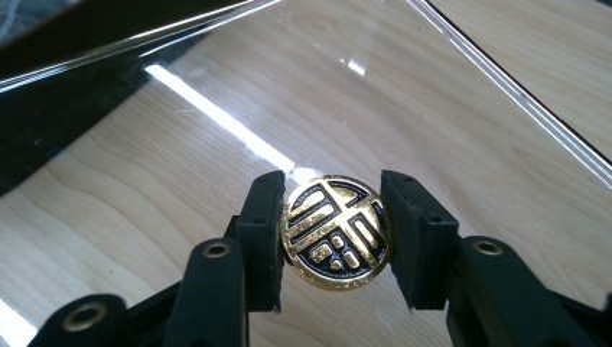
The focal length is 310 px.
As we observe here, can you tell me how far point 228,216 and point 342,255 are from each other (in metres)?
0.097

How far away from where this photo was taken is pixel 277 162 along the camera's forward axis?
0.185m

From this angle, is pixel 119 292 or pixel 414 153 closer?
pixel 119 292

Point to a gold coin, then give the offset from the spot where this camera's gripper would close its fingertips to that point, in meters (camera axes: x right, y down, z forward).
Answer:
(335, 233), offset (0.000, 0.011, -0.023)

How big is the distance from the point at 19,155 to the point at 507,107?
304 mm

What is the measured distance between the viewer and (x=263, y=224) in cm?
7.3

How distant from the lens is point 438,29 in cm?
24.2

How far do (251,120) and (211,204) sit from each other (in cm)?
5.8

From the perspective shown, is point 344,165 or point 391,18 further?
point 391,18

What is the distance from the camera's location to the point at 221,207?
0.171 meters

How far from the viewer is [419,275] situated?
0.075 meters

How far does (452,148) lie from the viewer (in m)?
0.198

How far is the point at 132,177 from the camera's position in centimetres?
17.5

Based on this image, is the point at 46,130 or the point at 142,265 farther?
the point at 46,130

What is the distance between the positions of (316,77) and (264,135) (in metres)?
0.058

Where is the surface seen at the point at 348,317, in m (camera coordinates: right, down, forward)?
(0.021, 0.070, 0.153)

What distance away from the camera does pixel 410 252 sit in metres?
0.078

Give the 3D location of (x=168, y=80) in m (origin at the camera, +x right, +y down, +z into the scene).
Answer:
(-0.090, -0.061, 0.204)
